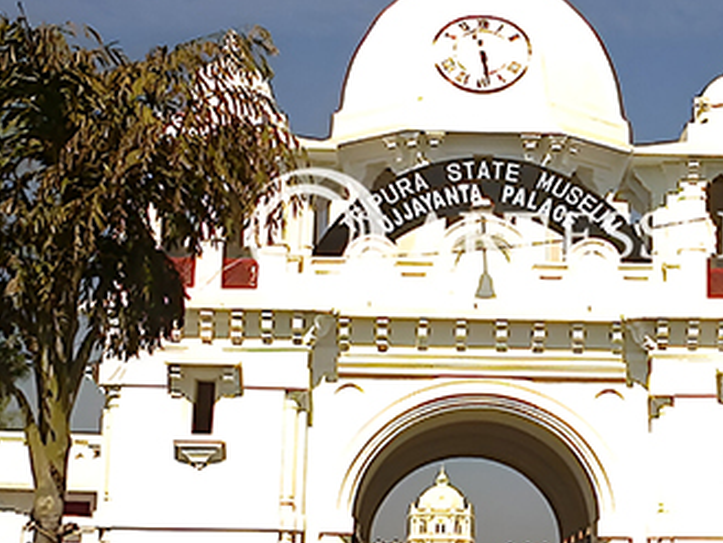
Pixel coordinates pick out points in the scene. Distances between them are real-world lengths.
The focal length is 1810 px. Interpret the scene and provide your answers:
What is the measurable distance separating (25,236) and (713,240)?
48.3ft

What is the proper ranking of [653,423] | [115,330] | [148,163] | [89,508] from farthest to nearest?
[89,508] > [653,423] > [115,330] > [148,163]

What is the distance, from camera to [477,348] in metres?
30.0

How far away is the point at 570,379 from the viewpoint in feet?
98.3

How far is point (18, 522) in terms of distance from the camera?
32.2 meters

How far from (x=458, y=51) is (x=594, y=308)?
603 centimetres

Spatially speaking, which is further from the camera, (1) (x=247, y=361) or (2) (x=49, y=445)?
(1) (x=247, y=361)

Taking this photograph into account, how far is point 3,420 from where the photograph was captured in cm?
5650

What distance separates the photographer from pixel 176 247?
68.4ft

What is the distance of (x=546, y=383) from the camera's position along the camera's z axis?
29960 mm

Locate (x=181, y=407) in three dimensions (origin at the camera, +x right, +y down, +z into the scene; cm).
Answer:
(-292, 223, 2997)

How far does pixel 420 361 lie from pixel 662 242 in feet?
15.2

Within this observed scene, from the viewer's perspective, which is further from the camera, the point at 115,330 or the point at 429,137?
the point at 429,137

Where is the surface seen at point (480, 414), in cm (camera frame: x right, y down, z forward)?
(202, 243, 3073)

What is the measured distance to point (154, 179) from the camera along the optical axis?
20064mm

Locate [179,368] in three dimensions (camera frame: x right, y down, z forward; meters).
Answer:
(-2.94, 1.57, 29.81)

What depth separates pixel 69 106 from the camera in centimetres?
1973

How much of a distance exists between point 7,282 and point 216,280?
10.5m

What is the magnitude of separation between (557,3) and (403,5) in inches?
120

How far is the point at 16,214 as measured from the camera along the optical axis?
19.8m

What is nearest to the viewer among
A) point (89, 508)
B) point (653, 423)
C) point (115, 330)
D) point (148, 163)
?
point (148, 163)

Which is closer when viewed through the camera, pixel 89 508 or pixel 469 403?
pixel 469 403

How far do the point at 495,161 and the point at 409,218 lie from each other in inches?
69.7
